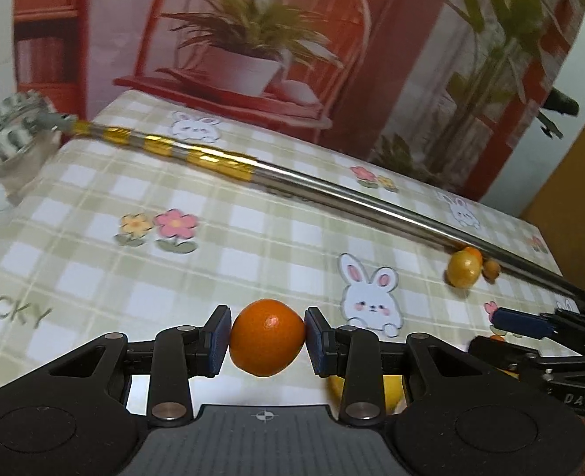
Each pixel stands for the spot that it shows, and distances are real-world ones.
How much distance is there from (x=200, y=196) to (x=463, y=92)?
0.606 metres

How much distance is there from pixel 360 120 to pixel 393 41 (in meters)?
0.189

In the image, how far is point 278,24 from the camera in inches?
19.52

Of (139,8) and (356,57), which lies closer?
(139,8)

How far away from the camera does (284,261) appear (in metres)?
0.314

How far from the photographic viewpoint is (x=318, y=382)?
9.50 inches

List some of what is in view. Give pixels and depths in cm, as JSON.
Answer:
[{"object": "printed rabbit", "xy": [369, 295], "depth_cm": 32.0}, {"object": "tablecloth", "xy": [104, 246], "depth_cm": 25.3}]

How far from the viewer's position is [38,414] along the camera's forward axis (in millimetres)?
44

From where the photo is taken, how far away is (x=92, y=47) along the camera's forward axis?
46.6 centimetres

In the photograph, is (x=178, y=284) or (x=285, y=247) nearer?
(x=178, y=284)

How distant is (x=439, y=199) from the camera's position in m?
0.522

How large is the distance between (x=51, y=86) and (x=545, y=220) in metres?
1.148

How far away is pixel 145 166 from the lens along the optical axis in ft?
1.104

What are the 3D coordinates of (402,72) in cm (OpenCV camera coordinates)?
(22.7, -32.8, 57.4)

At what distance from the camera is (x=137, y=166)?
332mm

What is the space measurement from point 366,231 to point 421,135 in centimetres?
42.4

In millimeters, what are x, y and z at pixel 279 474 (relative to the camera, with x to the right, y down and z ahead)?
(-1, 39, 45)

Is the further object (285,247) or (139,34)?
(139,34)
